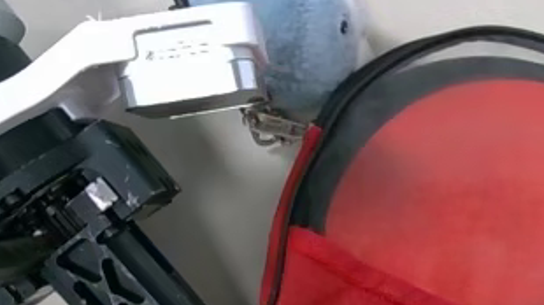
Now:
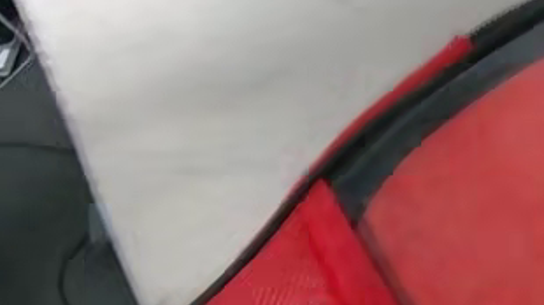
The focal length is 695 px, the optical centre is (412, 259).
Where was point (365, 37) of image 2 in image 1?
hidden
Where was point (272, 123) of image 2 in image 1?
hidden
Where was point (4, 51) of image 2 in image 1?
out of view
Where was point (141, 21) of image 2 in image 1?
out of view
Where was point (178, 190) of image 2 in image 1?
out of view
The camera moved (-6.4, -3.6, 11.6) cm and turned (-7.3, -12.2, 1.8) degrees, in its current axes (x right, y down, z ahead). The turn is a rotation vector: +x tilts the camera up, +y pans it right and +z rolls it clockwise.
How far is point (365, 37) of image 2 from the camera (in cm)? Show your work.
In image 1: hidden, so can't triangulate
Depth by eye ≈ 20.6 cm
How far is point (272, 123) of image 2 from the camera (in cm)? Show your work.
In image 1: hidden, so can't triangulate
Depth by eye ≈ 19.8 cm
